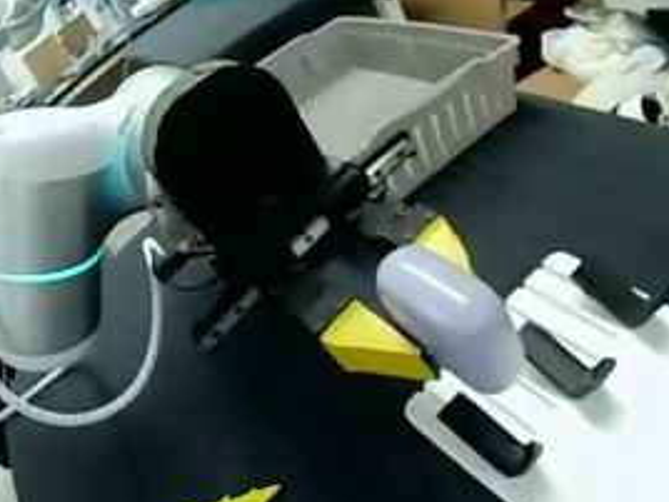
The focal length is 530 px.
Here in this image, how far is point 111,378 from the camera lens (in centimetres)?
50.9

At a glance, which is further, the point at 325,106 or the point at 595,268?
the point at 325,106

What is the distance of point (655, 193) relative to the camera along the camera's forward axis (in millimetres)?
357

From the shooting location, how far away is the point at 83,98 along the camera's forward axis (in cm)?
253.7

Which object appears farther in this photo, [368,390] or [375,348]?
[368,390]

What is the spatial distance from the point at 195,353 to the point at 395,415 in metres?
0.217

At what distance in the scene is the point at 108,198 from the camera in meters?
0.324

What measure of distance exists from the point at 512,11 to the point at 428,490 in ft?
5.775

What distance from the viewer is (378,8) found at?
1452 mm

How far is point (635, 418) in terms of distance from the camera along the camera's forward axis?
24.5 cm

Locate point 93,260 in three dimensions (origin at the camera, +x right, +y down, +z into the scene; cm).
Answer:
(-17.1, 0.3, 34.3)

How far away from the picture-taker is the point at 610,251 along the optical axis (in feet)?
1.114

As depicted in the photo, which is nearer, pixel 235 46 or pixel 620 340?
pixel 620 340

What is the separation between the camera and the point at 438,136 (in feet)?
1.531

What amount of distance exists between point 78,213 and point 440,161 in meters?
0.322

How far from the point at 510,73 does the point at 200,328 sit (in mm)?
396

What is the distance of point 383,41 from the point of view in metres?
0.650

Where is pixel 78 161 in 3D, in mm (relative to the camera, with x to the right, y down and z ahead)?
(-166, -58, 305)

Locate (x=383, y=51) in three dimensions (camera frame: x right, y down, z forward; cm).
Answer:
(5.2, -26.5, 66.6)

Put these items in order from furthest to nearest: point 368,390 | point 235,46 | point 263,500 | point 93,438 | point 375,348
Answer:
point 235,46
point 93,438
point 368,390
point 375,348
point 263,500

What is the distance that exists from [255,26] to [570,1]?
122.4 cm

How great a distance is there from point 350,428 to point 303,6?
47.69 inches

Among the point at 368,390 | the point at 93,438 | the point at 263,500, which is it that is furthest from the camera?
the point at 93,438
